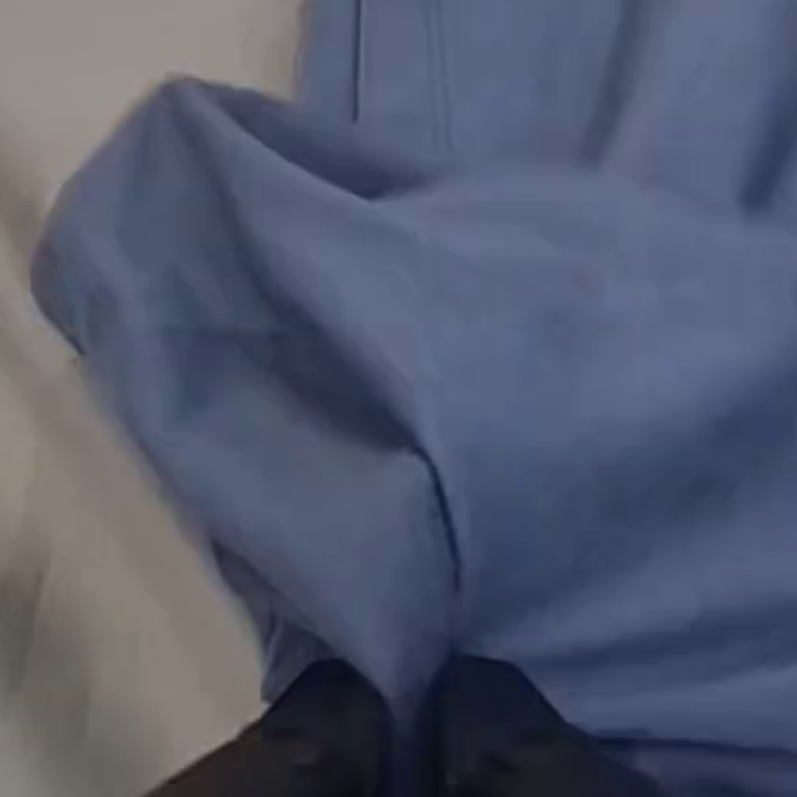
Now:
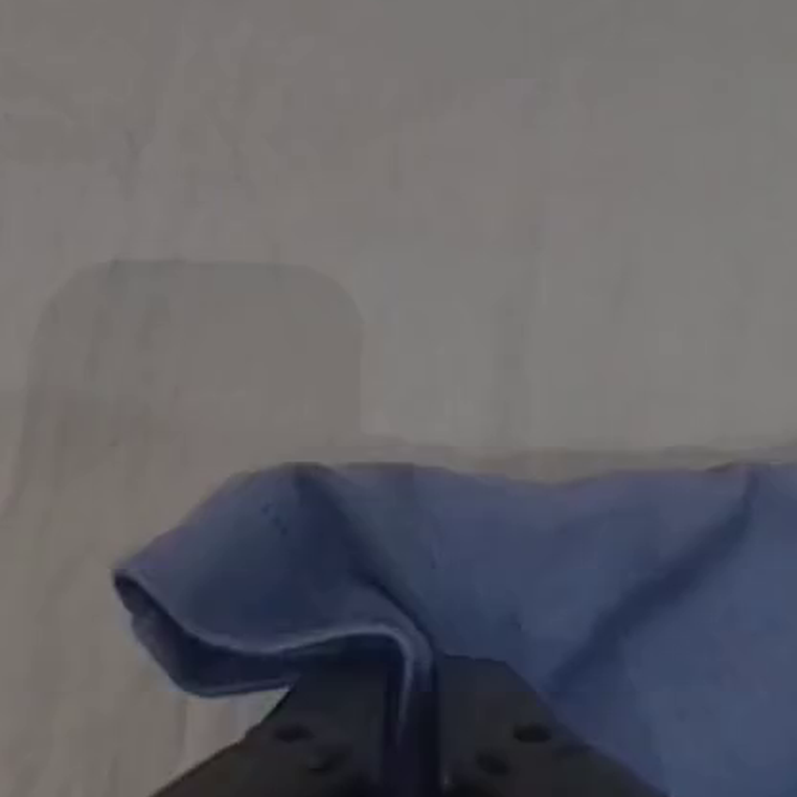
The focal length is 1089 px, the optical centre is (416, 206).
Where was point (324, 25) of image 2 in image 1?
out of view
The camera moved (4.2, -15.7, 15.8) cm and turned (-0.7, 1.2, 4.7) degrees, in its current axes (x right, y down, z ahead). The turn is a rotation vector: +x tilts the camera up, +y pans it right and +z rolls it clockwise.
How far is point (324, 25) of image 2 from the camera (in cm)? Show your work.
In image 1: out of view, so can't triangulate
Depth by eye ≈ 20.9 cm
